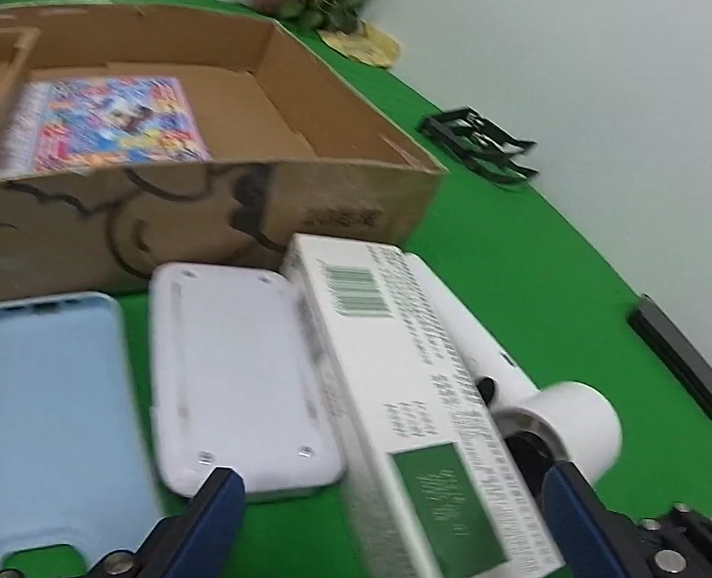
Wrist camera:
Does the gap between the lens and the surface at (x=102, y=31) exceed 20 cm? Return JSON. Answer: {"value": true}
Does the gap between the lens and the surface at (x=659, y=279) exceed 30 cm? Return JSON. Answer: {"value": true}
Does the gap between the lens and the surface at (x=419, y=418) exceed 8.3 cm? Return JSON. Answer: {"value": true}
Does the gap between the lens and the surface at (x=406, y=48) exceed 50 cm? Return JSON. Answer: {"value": true}
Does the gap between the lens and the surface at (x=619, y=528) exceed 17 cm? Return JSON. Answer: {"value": false}
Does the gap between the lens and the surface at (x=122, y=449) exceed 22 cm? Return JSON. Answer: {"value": false}
